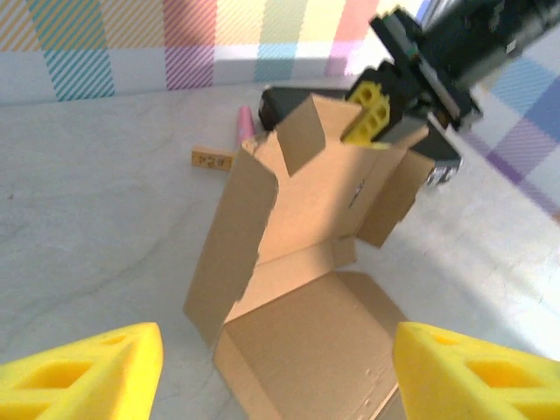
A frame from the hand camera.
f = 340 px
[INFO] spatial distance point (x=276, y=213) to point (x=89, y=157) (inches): 12.7
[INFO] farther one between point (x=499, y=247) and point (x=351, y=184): point (x=499, y=247)
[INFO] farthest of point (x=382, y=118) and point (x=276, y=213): point (x=276, y=213)
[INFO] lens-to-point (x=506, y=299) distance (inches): 18.5
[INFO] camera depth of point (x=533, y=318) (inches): 18.1
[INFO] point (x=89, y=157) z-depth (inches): 19.0
